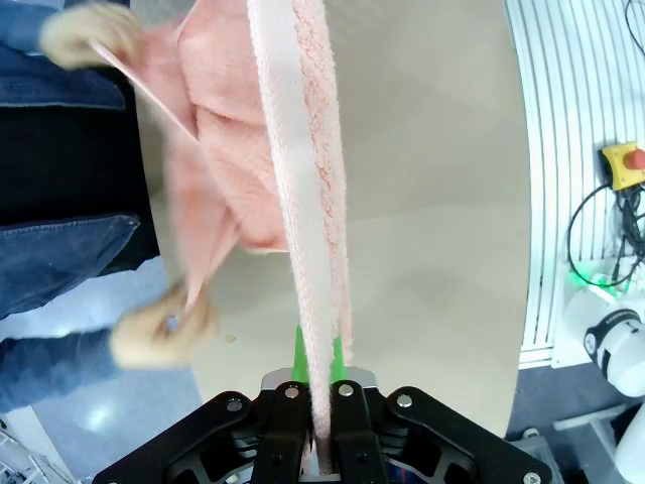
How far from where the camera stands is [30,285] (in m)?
0.36

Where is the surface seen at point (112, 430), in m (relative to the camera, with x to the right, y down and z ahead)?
(-1.519, 1.318, 2.116)

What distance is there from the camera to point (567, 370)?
4.821 ft

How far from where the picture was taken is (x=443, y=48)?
437mm

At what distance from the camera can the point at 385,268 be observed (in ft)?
1.76

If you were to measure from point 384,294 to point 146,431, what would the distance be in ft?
7.38

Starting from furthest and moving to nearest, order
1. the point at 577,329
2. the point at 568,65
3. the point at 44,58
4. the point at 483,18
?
1. the point at 577,329
2. the point at 568,65
3. the point at 483,18
4. the point at 44,58

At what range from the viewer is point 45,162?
0.36 meters

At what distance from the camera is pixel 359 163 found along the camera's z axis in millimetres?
503

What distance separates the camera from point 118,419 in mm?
2060

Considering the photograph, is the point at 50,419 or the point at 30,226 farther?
the point at 50,419

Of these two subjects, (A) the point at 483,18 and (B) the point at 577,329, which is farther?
(B) the point at 577,329

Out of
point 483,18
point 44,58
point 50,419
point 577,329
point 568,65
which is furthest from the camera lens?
point 50,419

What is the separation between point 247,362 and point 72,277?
33.5 cm

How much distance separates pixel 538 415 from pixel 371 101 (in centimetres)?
188.2

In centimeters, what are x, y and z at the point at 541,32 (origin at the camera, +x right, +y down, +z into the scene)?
(41.1, -40.3, 50.9)

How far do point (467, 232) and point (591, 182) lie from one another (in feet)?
1.11

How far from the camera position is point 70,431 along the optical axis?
2.28 metres

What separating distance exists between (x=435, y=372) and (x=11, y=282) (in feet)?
2.10

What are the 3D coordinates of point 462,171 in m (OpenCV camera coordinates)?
(0.197, -0.107, 0.480)

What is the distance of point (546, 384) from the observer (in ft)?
4.92

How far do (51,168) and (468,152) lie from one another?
55.7 centimetres

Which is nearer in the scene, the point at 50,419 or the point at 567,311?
the point at 567,311
